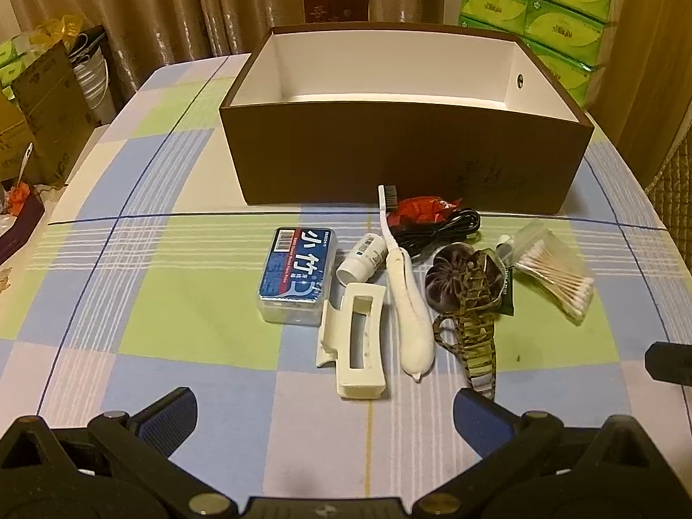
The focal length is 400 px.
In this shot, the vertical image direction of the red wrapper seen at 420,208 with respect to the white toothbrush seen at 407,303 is up.
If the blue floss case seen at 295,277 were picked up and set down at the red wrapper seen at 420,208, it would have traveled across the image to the right.
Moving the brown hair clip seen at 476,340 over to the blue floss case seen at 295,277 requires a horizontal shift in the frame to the left.
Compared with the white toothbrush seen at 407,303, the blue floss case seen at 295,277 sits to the left in the photo.
